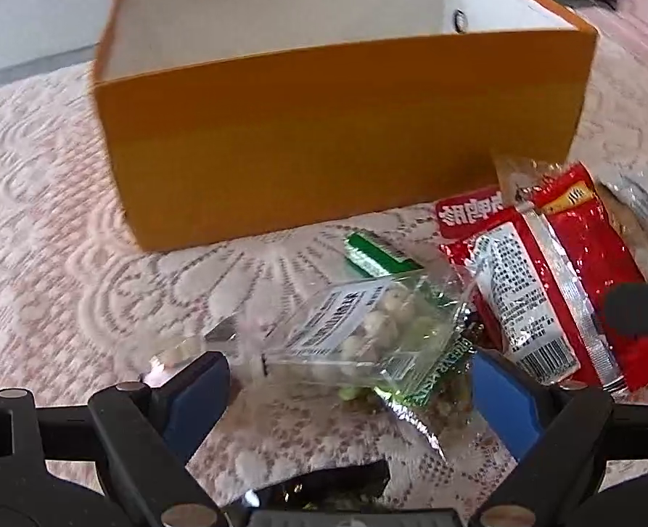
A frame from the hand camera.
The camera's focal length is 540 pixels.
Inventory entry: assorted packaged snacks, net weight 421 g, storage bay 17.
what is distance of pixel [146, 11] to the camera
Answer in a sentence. I'd say 0.389 m.
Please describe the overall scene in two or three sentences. A gripper is positioned over a collection of packaged items lying on a lace-patterned cloth. The items include a clear package holding pale, rounded pieces, a green wrapped item and several red packets. An open box stands behind them.
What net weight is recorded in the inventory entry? The recorded net weight is 421 g.
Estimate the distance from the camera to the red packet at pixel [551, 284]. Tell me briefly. Around 0.226 m.
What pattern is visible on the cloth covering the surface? The cloth bears an ornate, lace-like pattern.
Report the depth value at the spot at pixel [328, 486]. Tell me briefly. Depth: 0.195 m.
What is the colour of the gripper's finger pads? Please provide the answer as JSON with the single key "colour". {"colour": "blue"}
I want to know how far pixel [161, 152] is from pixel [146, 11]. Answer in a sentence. They're about 0.202 m apart.
